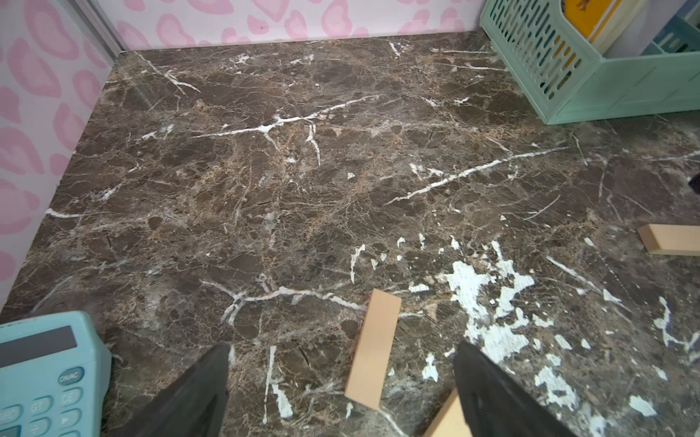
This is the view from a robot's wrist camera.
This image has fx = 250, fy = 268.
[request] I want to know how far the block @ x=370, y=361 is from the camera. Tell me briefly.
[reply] Roughly 21.3 cm from the viewpoint.
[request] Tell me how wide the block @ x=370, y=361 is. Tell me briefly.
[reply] It's about 2.9 cm across.
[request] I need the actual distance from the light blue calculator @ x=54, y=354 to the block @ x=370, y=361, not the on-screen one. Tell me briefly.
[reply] Close to 25.7 cm.
